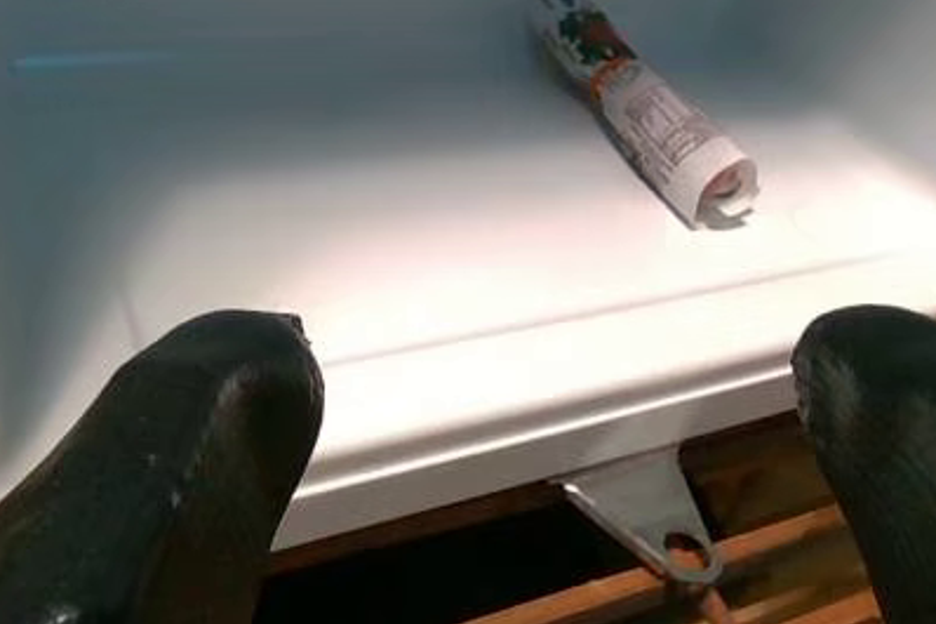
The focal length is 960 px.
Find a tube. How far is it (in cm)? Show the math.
Location: (645, 107)
Edges: (607, 137), (665, 78)
Span in the image = √((665 − 607)² + (137 − 78)²) = 83 px
Physical span ≈ 3.2 cm
Distance = focal length × physical span ÷ span in the image = 960 × 3.2 ÷ 83 = 37.0 cm
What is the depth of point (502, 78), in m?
0.398
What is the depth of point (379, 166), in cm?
34.2
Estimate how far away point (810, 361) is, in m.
0.101
